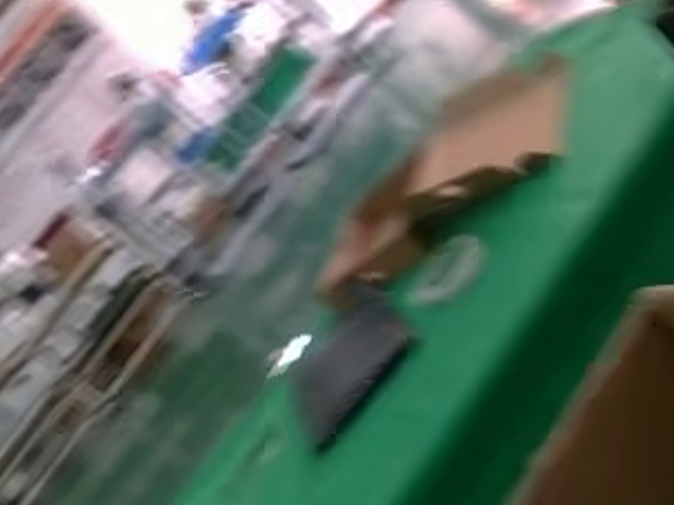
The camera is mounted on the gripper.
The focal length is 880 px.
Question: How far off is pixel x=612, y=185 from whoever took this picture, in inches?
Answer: 33.0 in

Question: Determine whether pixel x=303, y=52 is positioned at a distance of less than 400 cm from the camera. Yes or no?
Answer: no

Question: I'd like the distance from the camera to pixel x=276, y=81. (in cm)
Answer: 690.6 cm

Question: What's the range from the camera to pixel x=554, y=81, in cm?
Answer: 114.6 cm

